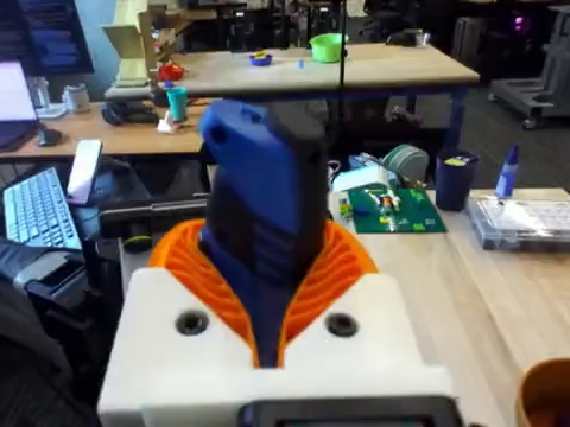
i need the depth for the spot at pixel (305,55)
roughly 2569 millimeters
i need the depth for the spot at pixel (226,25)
roughly 3607 millimeters
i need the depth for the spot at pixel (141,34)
roughly 2201 millimeters
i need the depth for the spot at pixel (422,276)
roughly 684 millimeters
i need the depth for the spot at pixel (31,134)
roughly 1589 millimeters
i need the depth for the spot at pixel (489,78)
roughly 4496 millimeters
